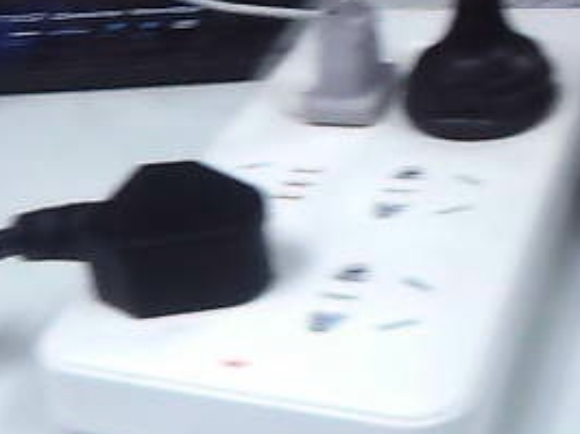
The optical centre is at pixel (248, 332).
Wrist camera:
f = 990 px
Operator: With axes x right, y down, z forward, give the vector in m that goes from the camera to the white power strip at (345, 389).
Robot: (0.017, 0.010, 0.176)
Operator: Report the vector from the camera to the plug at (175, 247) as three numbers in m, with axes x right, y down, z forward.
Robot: (-0.014, -0.016, 0.189)
